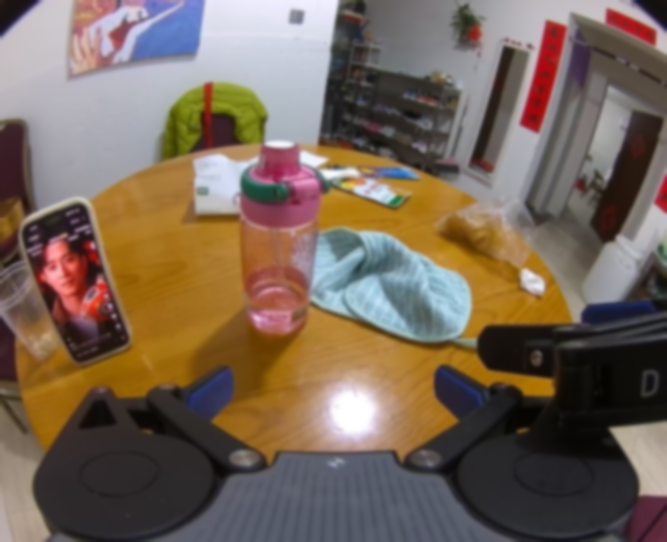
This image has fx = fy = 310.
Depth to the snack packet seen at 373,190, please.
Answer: 0.657 metres
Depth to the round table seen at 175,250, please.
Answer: 0.415 metres
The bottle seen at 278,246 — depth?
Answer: 0.261 metres
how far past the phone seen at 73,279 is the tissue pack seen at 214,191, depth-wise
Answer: 0.253 metres
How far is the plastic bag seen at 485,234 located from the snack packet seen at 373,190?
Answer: 0.266 metres
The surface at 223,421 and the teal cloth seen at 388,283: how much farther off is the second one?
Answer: 0.145 metres
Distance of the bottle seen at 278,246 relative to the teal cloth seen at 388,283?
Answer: 0.176 metres
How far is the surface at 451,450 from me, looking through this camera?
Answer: 0.063 metres
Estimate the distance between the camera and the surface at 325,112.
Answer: 3.638 metres
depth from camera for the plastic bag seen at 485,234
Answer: 0.515 metres
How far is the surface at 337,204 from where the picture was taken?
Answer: 0.592 metres
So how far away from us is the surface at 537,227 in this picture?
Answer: 2.822 metres
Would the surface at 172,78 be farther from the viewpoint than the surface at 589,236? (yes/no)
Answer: No
